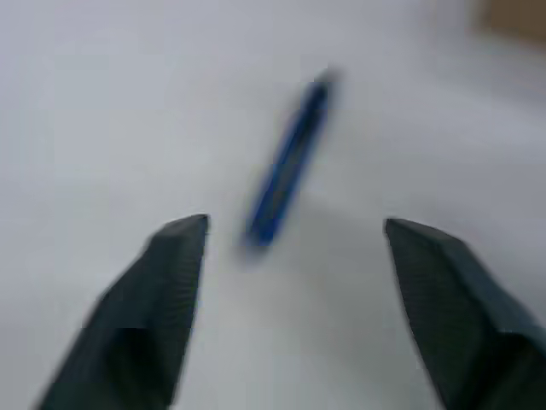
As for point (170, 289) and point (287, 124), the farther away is point (287, 124).
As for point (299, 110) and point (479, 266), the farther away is point (299, 110).
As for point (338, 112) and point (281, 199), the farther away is point (338, 112).
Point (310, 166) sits 0.169m from the camera.
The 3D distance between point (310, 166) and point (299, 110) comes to 0.039m.
